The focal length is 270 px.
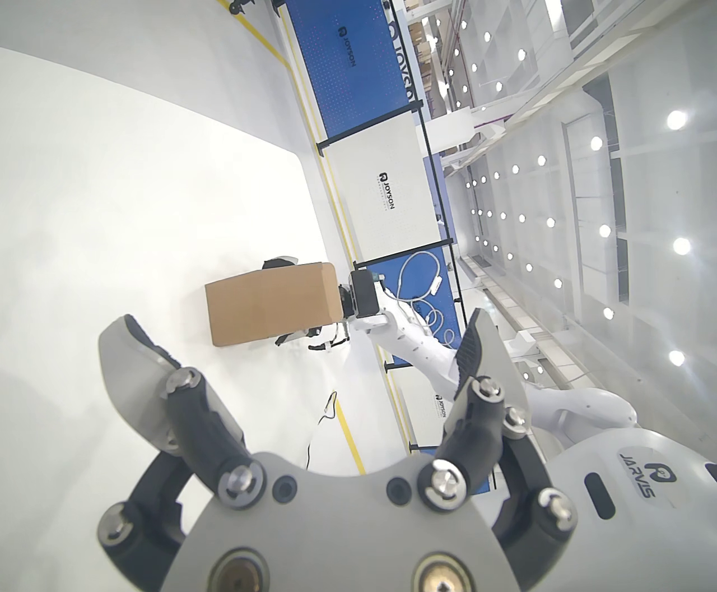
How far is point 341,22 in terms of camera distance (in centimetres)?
240.0

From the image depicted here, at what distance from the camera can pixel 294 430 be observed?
475mm

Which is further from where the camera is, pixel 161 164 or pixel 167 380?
pixel 161 164

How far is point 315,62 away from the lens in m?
2.59

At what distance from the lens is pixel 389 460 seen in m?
2.90

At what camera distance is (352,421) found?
7.377 ft

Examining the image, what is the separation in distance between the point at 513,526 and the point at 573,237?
650.0 cm

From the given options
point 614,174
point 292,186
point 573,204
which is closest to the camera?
point 292,186

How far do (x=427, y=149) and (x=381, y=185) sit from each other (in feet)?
1.82

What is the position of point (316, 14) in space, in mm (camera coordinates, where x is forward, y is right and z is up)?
(2431, -258, 2795)

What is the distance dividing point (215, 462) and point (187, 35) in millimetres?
2055

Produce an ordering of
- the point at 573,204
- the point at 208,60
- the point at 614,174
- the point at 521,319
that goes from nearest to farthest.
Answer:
the point at 208,60 < the point at 614,174 < the point at 573,204 < the point at 521,319

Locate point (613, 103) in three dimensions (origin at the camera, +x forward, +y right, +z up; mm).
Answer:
(3358, 3819, 2788)

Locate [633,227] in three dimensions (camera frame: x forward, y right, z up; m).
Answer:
(3.668, 4.334, 1.088)

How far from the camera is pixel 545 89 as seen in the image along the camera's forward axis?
3909mm

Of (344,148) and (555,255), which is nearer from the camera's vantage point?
(344,148)

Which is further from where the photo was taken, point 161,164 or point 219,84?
point 219,84

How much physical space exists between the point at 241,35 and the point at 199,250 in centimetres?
244.6

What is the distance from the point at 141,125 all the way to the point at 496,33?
7.10 metres

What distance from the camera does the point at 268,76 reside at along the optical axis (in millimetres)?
2105

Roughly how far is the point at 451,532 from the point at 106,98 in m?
0.41

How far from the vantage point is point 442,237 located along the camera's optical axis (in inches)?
114.16

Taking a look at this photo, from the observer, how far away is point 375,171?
2.79 metres
